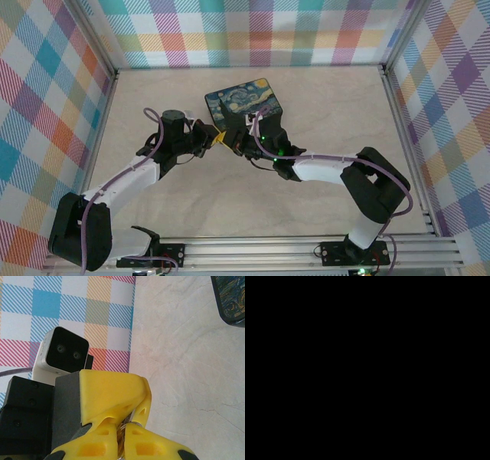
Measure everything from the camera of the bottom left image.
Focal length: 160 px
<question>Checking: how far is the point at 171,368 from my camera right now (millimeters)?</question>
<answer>341 mm</answer>
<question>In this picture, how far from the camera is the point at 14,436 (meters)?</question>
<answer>0.103 m</answer>
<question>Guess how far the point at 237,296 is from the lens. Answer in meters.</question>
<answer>0.123 m</answer>
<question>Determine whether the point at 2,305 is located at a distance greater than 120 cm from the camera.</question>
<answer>no</answer>
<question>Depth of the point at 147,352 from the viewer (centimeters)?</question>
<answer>45.6 cm</answer>
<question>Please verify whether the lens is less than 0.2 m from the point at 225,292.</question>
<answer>yes</answer>
